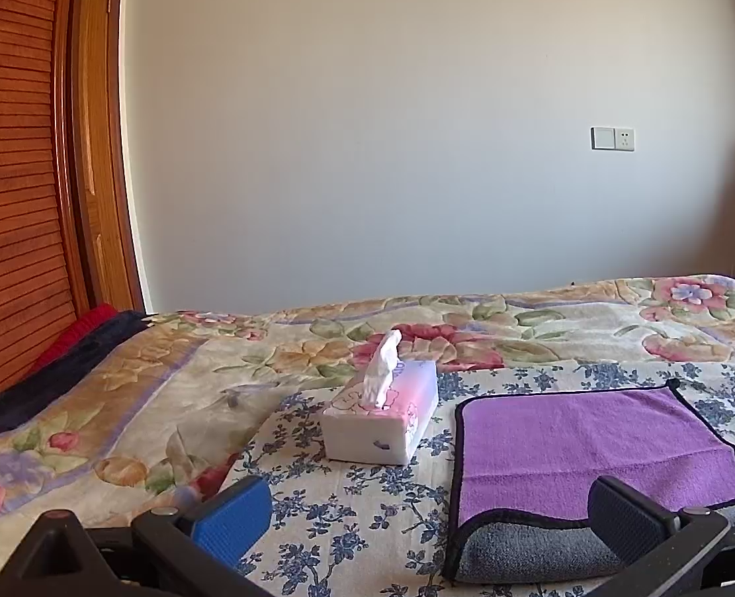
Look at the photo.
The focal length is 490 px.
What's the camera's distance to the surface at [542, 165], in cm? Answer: Roughly 164.1 cm.
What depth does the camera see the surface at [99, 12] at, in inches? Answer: The surface at [99, 12] sits about 60.4 in away.
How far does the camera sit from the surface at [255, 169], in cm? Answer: Looks like 178.7 cm.
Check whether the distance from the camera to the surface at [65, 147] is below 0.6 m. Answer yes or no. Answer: No.
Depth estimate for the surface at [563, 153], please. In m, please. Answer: 1.616 m or so.
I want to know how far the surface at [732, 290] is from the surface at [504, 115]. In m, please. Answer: Roughly 1.018 m in a straight line.
